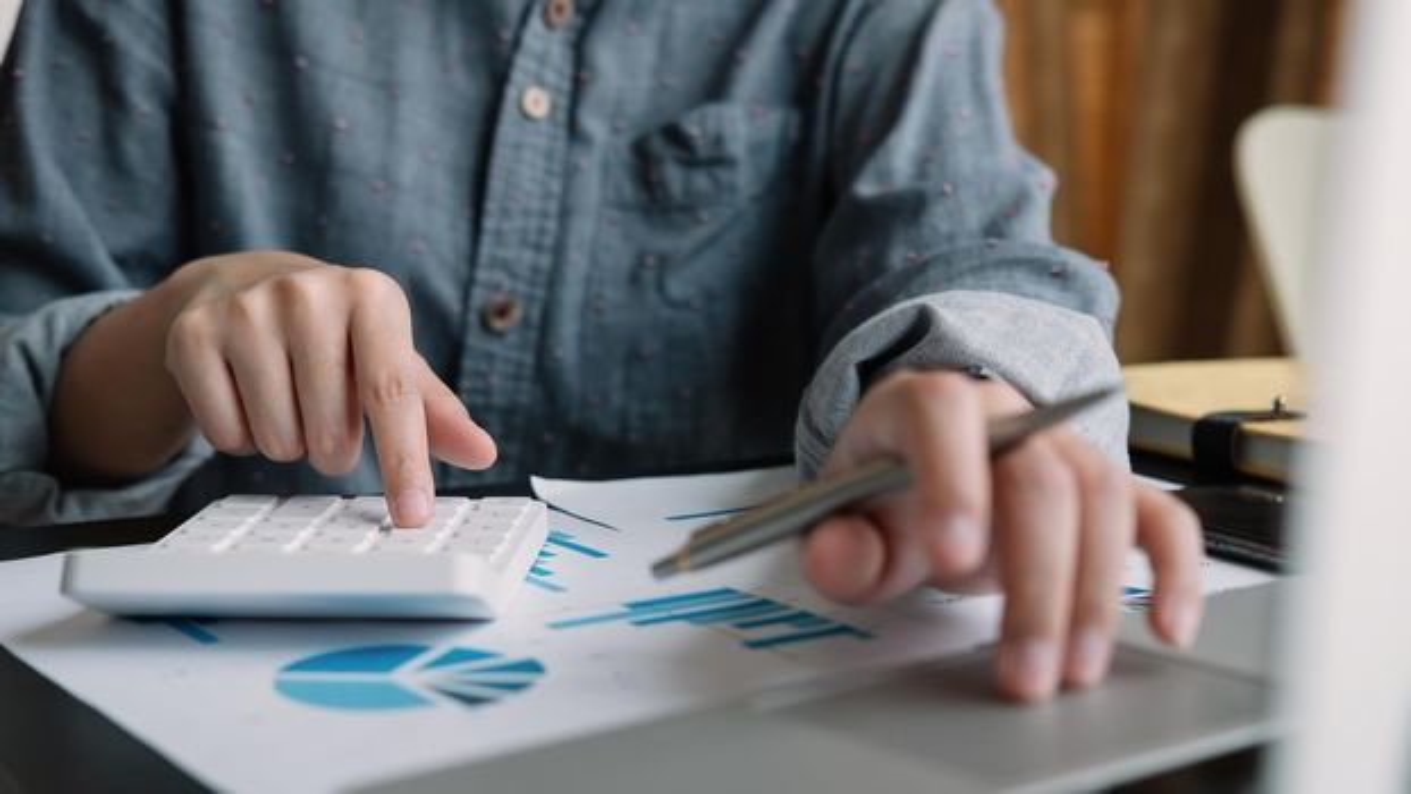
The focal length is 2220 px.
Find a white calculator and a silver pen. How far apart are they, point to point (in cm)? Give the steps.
White calculator: at (320, 561), depth ≈ 66.8 cm
Silver pen: at (842, 495), depth ≈ 61.1 cm
Offset across the image ≈ 15.5 cm
Depth offset = 66.8 - 61.1 = 5.7 cm
Straight-line distance = sqrt(offset across the image^2 + depth offset^2) = sqrt(15.5^2 + 5.7^2) = 16.5 cm
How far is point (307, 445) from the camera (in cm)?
79.5
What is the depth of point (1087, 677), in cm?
58.5
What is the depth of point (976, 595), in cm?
70.0
